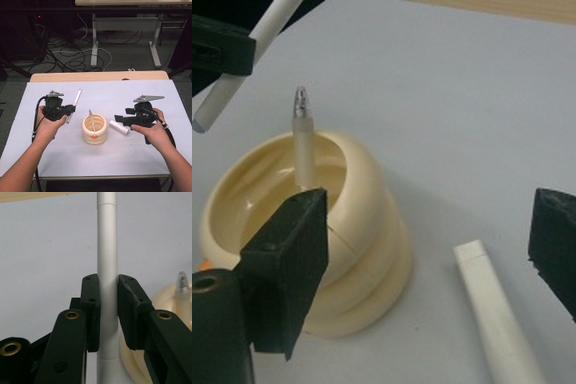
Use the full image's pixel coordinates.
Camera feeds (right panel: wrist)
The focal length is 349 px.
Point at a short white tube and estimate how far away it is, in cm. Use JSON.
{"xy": [495, 319], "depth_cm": 18.7}
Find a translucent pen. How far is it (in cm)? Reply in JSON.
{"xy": [303, 144], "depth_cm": 18.8}
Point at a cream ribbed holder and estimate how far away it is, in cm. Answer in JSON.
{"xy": [360, 234], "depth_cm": 16.2}
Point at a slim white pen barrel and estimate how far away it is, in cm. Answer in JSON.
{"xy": [234, 88], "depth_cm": 22.5}
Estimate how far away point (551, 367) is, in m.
0.18
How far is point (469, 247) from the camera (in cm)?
21.7
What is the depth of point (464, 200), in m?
0.26
